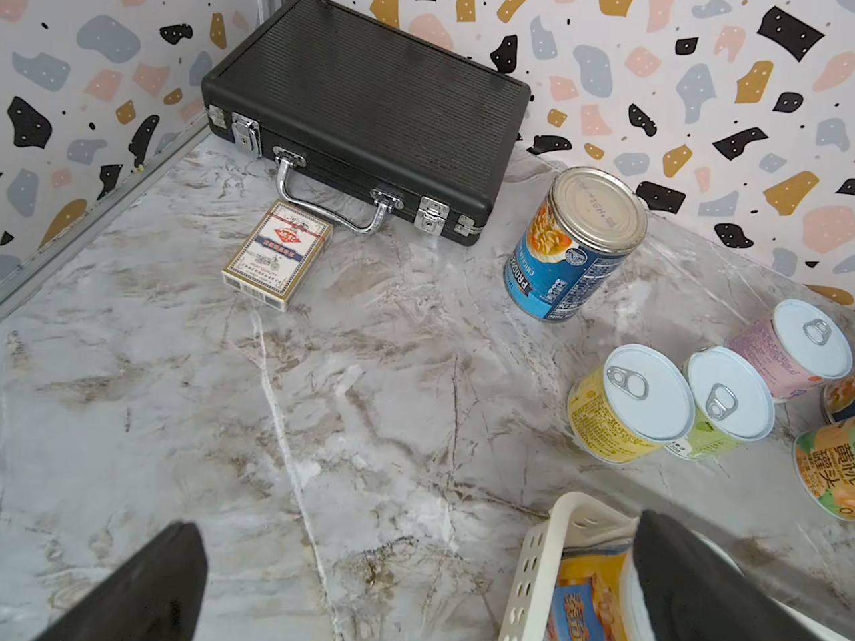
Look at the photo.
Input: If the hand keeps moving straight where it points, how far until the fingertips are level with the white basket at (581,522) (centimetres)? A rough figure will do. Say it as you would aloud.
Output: thirteen centimetres
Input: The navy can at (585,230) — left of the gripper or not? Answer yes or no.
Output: no
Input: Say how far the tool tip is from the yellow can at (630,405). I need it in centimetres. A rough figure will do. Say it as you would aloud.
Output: twenty-nine centimetres
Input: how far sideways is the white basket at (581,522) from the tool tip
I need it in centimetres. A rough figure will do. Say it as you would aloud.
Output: right by ten centimetres
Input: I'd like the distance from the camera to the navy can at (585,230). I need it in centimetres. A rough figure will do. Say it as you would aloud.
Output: thirty-five centimetres
